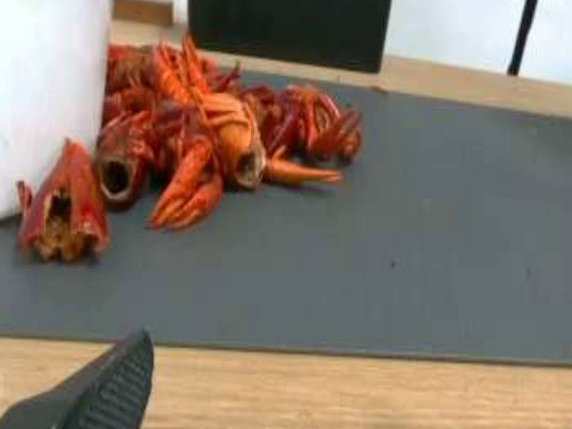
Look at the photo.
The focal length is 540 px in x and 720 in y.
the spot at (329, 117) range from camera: 371 millimetres
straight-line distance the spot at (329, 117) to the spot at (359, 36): 302 millimetres
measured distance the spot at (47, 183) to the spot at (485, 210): 244 millimetres
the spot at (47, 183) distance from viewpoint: 227 millimetres
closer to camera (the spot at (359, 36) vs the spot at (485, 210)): the spot at (485, 210)
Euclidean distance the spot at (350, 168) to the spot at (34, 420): 284 millimetres
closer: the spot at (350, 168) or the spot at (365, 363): the spot at (365, 363)
